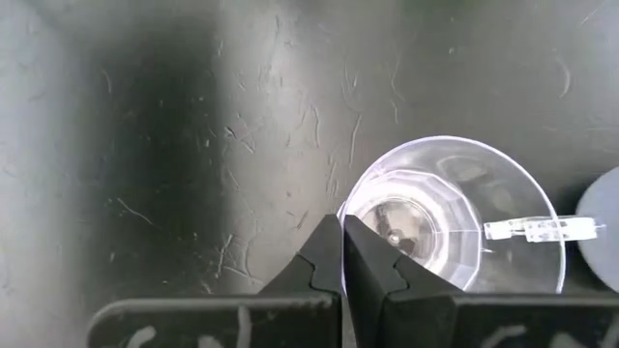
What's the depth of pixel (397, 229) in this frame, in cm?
It's roughly 18.0 centimetres from the lens.
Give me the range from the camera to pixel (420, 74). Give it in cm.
I'd say 22.3 centimetres.
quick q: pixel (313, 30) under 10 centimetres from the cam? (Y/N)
N.
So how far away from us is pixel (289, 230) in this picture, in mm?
That's 210 millimetres.
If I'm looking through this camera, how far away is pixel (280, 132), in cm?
Its depth is about 22.5 centimetres.
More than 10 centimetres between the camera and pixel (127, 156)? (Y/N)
Y.
